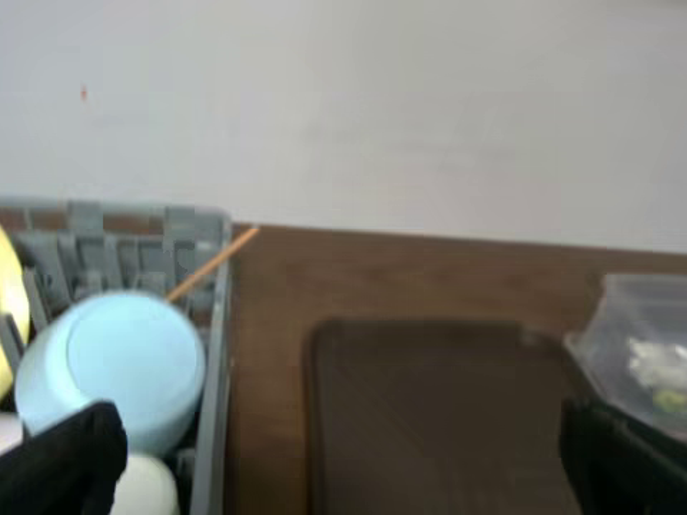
Compute the depth of point (301,293) in camera coordinates. In millimetres, please. -> 554 mm
I want to know how far point (401,444) is from the camera. In millimetres, please. -> 409 mm
Find the depth of point (296,159). In millimetres, please. -> 612 mm
